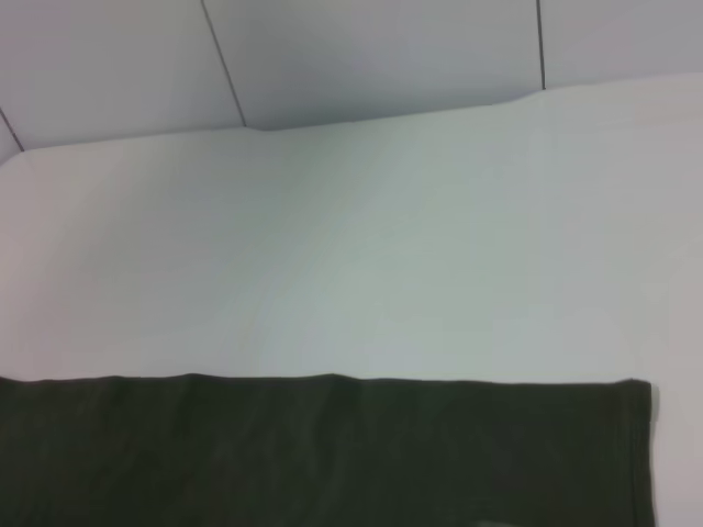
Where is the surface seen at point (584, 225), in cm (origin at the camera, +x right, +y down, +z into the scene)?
(19.8, -3.5, 58.2)

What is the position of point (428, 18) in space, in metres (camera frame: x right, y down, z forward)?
(0.084, -0.291, 0.784)

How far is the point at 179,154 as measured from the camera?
953 mm

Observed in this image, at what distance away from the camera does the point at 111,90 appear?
38.86 inches

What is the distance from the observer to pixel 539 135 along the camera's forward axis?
74.1 centimetres

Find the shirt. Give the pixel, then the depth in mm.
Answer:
(331,455), 430 mm

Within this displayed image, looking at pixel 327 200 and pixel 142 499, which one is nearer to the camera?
pixel 142 499

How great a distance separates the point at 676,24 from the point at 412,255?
16.38 inches

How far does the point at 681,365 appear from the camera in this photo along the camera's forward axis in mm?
434

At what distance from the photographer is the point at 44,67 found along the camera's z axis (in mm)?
995

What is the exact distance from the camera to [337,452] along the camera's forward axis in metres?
0.43

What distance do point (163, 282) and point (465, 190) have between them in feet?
1.04

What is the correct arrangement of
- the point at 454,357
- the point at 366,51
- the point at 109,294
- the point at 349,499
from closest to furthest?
the point at 349,499, the point at 454,357, the point at 109,294, the point at 366,51

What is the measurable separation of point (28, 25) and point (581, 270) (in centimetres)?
85.0

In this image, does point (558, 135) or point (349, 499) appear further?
point (558, 135)

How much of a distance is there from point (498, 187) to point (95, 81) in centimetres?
64.1

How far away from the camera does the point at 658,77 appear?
2.572 feet

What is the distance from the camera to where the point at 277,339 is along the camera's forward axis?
1.792 feet
